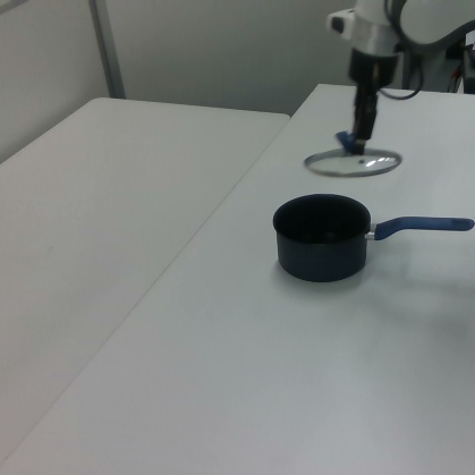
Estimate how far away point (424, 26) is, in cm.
89.2
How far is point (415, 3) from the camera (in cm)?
88.5
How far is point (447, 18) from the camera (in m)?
0.881
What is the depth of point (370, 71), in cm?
106.5
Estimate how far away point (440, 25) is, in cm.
88.7
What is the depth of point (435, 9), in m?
0.878
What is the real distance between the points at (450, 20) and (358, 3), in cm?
19.0
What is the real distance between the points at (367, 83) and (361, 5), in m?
0.117
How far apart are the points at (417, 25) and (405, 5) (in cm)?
3.1
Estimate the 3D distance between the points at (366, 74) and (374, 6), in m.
0.105
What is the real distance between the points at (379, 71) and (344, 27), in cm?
8.7
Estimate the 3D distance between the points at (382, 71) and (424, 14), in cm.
18.4
